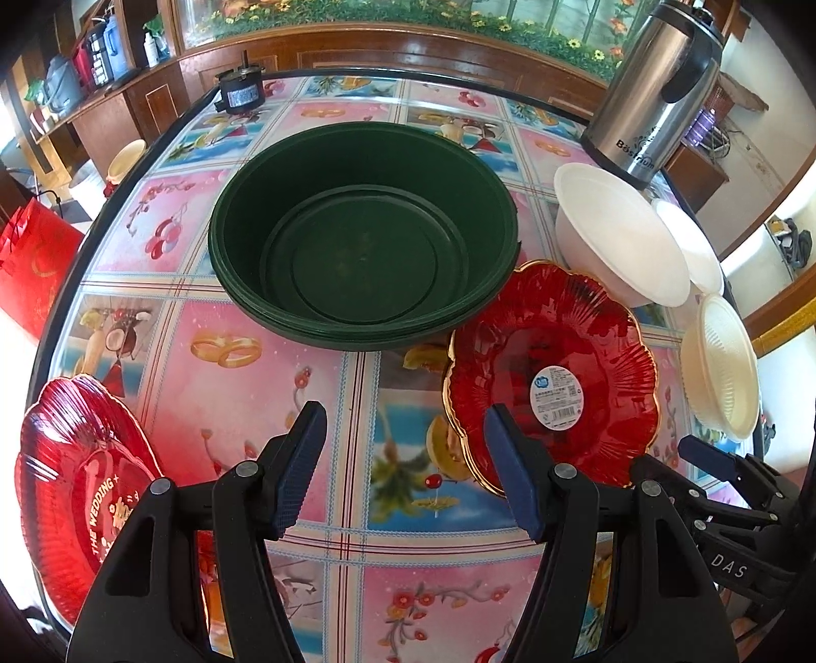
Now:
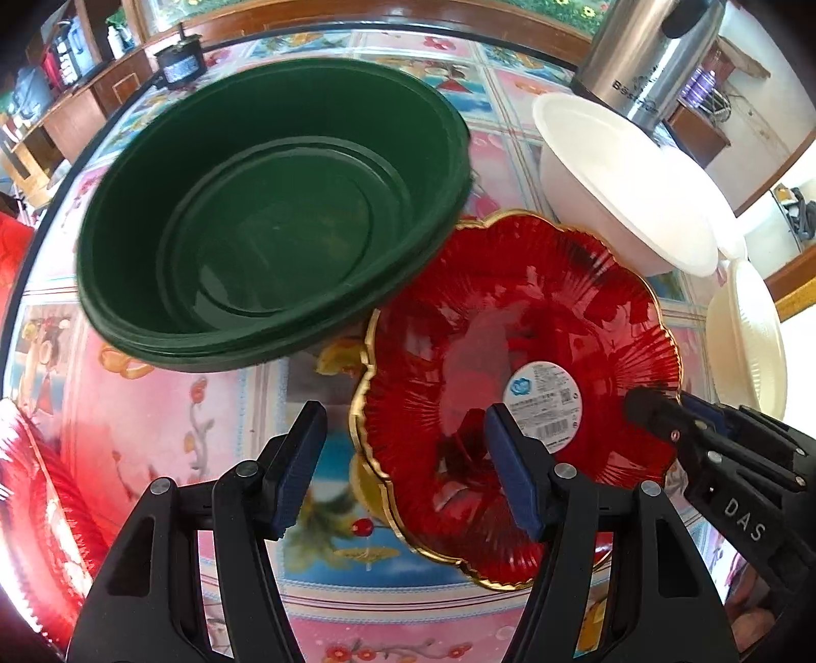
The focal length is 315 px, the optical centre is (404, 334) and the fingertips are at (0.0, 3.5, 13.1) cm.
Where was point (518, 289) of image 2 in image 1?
[541, 315]
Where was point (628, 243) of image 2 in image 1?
[617, 283]
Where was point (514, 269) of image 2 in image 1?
[539, 301]
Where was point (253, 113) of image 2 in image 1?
[341, 161]
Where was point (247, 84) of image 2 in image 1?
[337, 136]
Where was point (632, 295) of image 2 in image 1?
[619, 321]
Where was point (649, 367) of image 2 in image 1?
[632, 374]
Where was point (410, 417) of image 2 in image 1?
[475, 399]
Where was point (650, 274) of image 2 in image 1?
[635, 306]
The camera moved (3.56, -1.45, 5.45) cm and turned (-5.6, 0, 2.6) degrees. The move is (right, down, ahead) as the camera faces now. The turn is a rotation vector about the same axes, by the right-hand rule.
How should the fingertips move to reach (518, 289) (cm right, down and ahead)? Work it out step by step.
Same point in image 1: (541, 315)
Lens distortion: too large to triangulate
Depth by eye ≈ 13.8 cm
Right of the camera ≈ 5.3 cm
Down from the camera ≈ -2.0 cm
From the fingertips = (right, down, depth) - fingertips = (5.3, -2.0, 13.8) - (0.0, 3.5, 13.1) = (5.3, -5.5, 0.7) cm
Would closing now pinch that exact spot? no
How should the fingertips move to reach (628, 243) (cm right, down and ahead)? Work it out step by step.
Same point in image 1: (617, 283)
Lens distortion: too large to triangulate
Depth by eye ≈ 11.5 cm
Right of the camera ≈ 10.4 cm
Down from the camera ≈ -4.2 cm
From the fingertips = (right, down, depth) - fingertips = (10.4, -4.2, 11.5) - (0.0, 3.5, 13.1) = (10.4, -7.7, -1.6) cm
Would closing now pinch that exact spot? no
